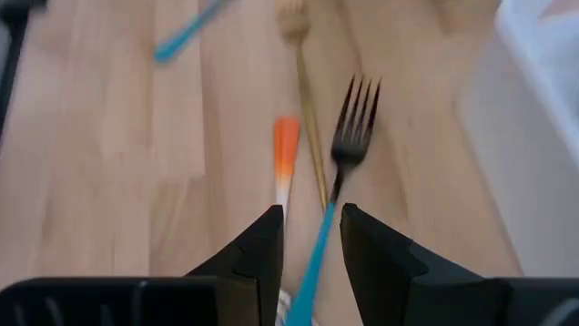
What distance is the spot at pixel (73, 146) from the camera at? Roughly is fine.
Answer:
26 centimetres
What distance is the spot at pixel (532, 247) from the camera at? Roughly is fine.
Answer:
16 centimetres
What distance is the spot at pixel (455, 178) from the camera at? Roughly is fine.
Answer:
20 centimetres
